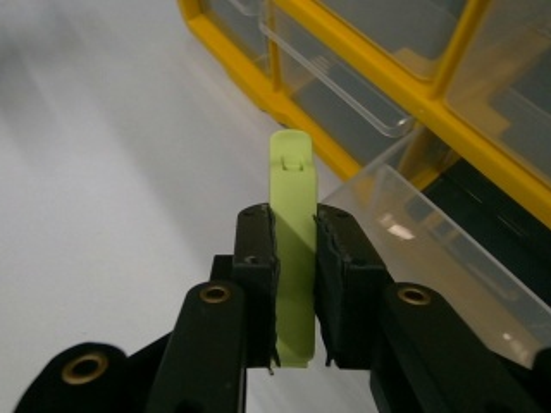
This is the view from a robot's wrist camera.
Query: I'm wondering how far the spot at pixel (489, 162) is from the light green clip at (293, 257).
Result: 0.108m
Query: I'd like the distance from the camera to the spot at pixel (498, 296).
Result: 0.168m
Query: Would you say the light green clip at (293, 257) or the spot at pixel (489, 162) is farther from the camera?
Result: the spot at pixel (489, 162)
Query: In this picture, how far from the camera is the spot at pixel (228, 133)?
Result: 0.309m
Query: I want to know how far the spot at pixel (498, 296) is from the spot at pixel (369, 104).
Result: 0.106m
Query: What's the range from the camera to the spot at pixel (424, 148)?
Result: 0.205m
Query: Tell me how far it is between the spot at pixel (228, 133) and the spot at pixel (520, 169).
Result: 0.215m
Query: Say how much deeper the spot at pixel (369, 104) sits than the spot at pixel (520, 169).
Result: 0.043m
